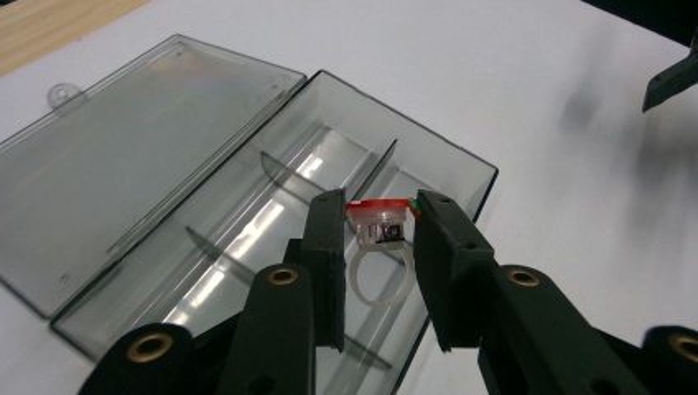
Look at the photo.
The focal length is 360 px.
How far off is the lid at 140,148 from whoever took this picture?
221 millimetres
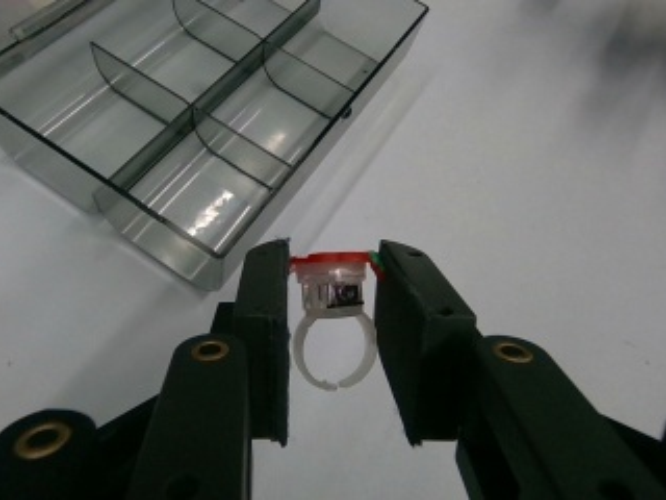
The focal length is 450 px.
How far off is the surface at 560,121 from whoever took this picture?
294 millimetres
